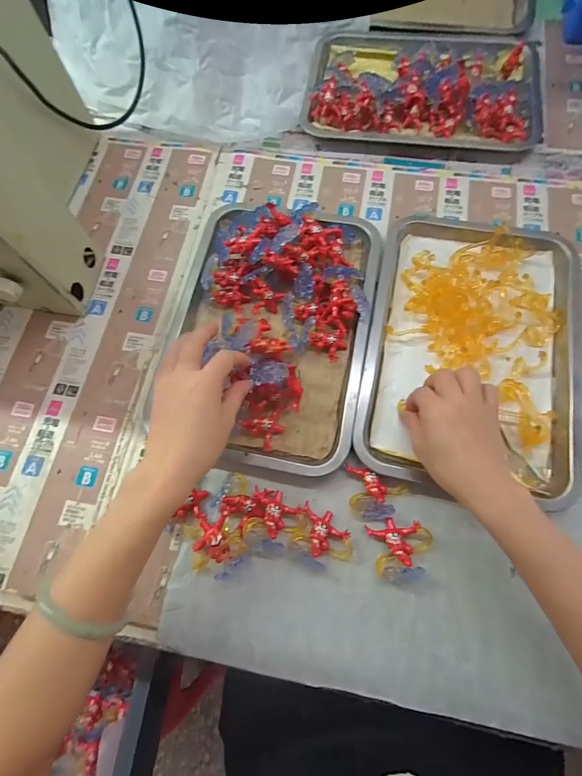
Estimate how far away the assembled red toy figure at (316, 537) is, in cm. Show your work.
Opposite edges: (307, 501), (307, 562)
True span ≈ 5.7 cm
Apparent span = 562 - 501 = 61 px
Focal length ≈ 360 px
Distance = focal length × true span / apparent span = 360 × 5.7 / 61 = 33.6 cm
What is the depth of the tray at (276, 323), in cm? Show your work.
Opposite edges: (290, 211), (248, 463)
True span ≈ 27.6 cm
Apparent span = √((290 - 248)² + (463 - 211)²) = 255 px
Distance = focal length × true span / apparent span = 360 × 27.6 / 255 = 39.0 cm
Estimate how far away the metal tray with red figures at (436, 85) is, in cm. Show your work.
Opposite edges: (307, 88), (541, 96)
True span ≈ 32.4 cm
Apparent span = √((541 - 307)² + (96 - 88)²) = 234 px
Distance = focal length × true span / apparent span = 360 × 32.4 / 234 = 49.8 cm
